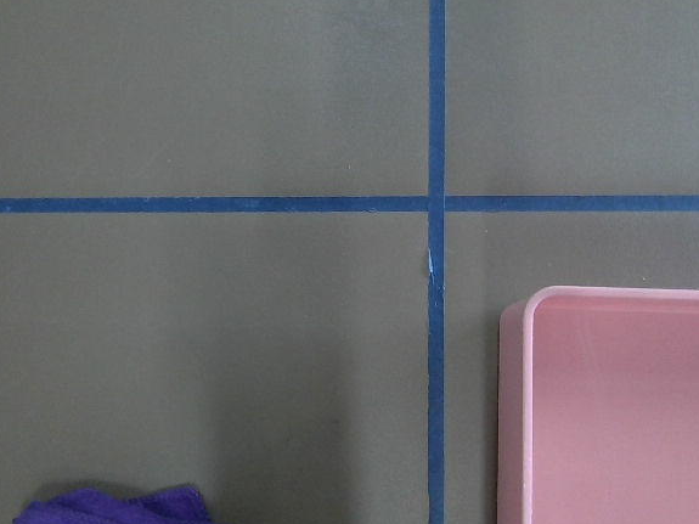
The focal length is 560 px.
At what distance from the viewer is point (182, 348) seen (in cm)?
36.6

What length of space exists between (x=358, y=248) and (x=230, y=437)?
146 mm

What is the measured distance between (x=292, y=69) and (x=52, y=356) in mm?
248

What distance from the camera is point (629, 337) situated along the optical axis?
0.34 metres

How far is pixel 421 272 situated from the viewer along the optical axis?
35.8 cm

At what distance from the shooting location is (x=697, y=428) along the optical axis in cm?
33.6

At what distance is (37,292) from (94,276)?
4.1 cm

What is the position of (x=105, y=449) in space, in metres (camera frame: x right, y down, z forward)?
(-0.160, 0.123, 0.368)

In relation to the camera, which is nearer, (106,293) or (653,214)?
(653,214)

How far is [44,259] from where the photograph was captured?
1.232ft

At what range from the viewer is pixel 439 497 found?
0.35 metres

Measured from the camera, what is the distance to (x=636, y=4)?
1.166ft

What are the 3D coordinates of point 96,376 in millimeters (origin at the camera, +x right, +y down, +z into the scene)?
(-167, 75, 370)

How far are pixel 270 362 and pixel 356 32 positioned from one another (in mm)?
223

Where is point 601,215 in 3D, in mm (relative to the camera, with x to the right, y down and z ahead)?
(157, -29, 351)

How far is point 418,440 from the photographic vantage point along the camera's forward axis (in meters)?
0.35

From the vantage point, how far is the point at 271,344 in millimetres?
363

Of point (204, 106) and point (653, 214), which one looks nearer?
point (653, 214)

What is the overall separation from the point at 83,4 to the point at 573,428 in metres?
0.42

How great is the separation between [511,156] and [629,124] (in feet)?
0.25
